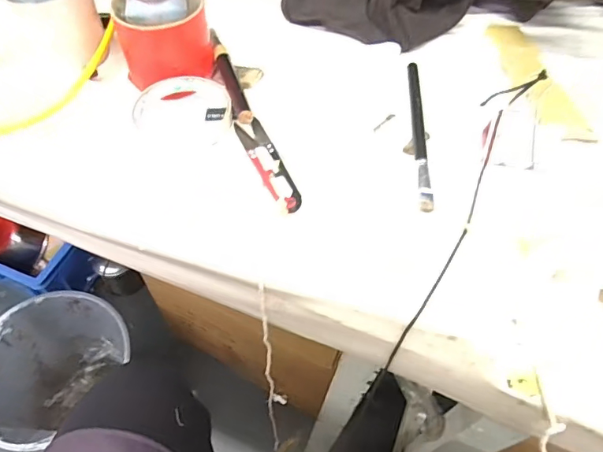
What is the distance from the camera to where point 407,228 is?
1.075 ft

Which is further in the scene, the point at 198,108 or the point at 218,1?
the point at 218,1

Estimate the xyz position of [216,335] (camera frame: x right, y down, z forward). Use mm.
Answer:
(-161, 206, 875)

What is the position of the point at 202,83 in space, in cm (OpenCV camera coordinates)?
(-9.0, -12.9, 42.6)

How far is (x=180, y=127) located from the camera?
402 mm

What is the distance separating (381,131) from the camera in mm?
389

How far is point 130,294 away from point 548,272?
107.3 cm

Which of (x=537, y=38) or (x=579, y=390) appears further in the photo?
(x=537, y=38)

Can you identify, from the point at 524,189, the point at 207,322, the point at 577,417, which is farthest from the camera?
the point at 207,322

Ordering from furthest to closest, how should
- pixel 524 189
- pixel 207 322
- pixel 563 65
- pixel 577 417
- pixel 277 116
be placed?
pixel 207 322 > pixel 563 65 > pixel 277 116 > pixel 524 189 > pixel 577 417

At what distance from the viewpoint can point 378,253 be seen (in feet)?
1.049

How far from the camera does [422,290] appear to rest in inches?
11.69

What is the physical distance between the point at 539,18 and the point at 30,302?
884 millimetres

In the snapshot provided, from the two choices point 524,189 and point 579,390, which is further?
point 524,189

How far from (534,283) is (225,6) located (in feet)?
1.348

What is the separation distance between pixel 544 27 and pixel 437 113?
0.687 feet

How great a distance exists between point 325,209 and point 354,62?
7.05 inches

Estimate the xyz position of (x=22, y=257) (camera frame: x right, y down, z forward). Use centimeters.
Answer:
(-63.7, 7.1, 103.9)

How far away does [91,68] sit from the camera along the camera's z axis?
0.432 meters

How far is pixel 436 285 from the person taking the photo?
0.297 m

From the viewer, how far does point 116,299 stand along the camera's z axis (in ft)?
3.896

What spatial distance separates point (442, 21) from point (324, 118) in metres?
0.196

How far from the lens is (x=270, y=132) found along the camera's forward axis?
0.389m
